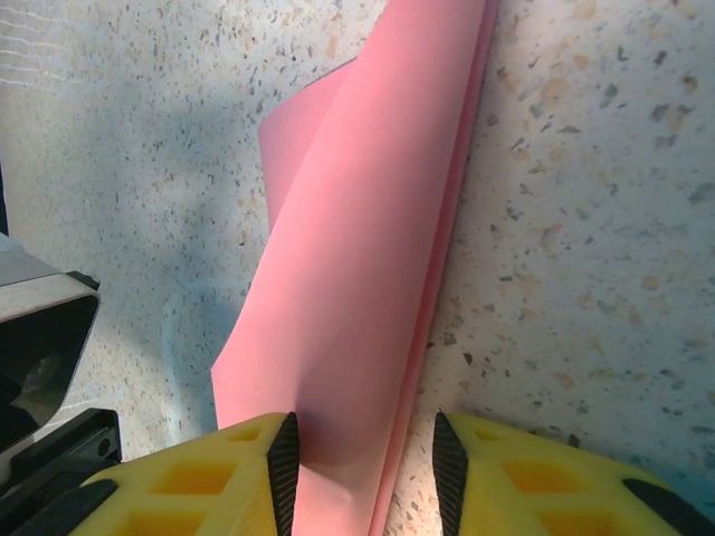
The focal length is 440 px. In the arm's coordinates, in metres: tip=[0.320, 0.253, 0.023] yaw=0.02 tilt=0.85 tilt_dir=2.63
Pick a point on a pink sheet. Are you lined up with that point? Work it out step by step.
Pink sheet: at (363, 153)
Spot straight below the gripper: (374, 431)
Offset right in the image ≈ 0.000 m
Offset up in the image ≈ 0.059 m
Image right, in the arm's axes = (cos(yaw), sin(yaw)) = (cos(0.02), sin(0.02)) = (1.000, 0.020)
Image up, in the arm's axes = (-sin(yaw), cos(yaw)) = (-0.020, 1.000)
Move = offset right × image right + offset up × image up = 0.000 × (1.000, 0.020) + 0.059 × (-0.020, 1.000) = (-0.001, 0.059) m
Target = tip + move = (0.320, 0.253) + (-0.001, 0.059) = (0.319, 0.312) m
Distance to move = √((-0.001)² + 0.059²) = 0.059 m
Lined up (within 0.02 m)? 0.059 ≥ 0.02, so no
